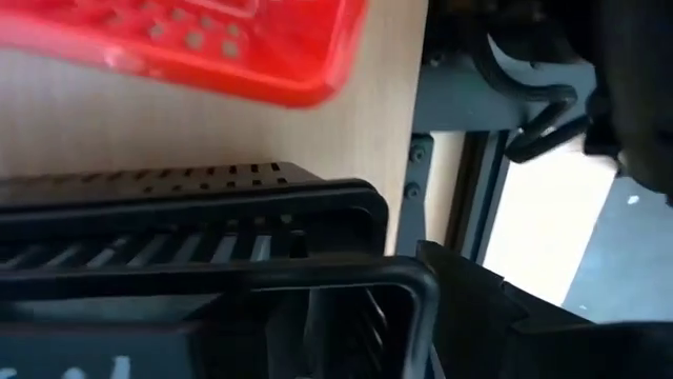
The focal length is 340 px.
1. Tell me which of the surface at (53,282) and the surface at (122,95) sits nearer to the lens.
That would be the surface at (53,282).
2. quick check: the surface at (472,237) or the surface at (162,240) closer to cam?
I'd say the surface at (162,240).
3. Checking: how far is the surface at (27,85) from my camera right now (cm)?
Roughly 10.5 centimeters from the viewpoint.
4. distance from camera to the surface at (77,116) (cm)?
It's about 11.2 centimeters away.
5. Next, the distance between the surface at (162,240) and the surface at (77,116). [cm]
Straight line: 6.3 centimeters.
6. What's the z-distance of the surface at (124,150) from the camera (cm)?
It's roughly 12.0 centimeters from the lens.
